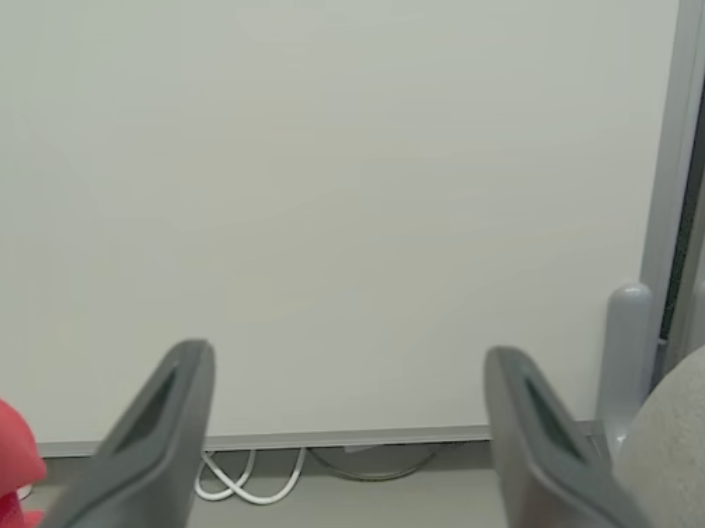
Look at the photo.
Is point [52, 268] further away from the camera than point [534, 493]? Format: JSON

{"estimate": true}

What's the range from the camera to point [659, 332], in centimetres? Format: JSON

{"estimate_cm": 67.8}

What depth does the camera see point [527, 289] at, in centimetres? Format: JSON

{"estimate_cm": 65.1}

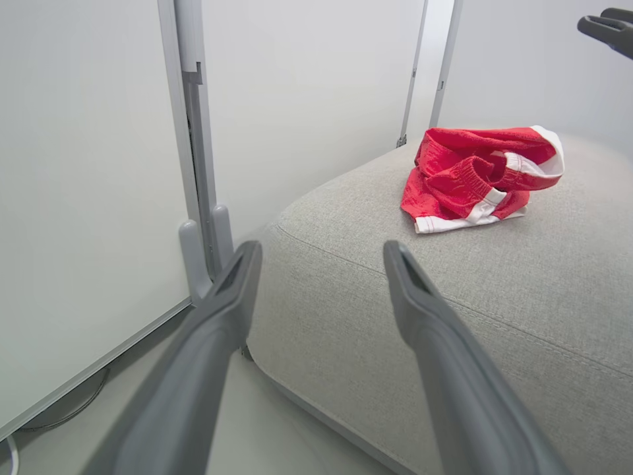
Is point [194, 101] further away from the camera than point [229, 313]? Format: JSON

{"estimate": true}

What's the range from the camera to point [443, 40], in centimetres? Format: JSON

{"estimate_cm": 125.1}

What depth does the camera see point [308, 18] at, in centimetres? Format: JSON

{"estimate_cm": 69.1}

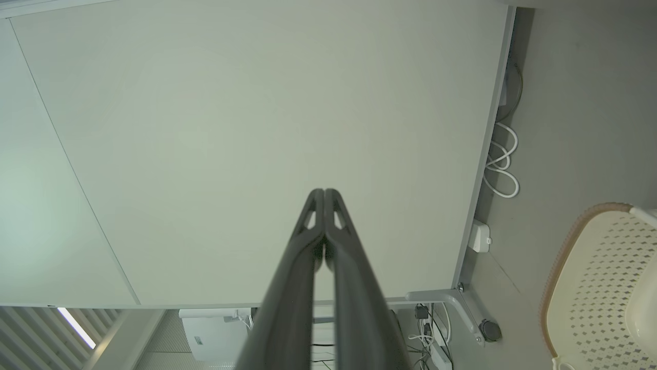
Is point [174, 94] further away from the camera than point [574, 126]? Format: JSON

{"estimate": true}

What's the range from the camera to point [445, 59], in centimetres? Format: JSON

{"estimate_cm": 58.2}

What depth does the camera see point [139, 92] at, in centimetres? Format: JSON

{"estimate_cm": 59.8}

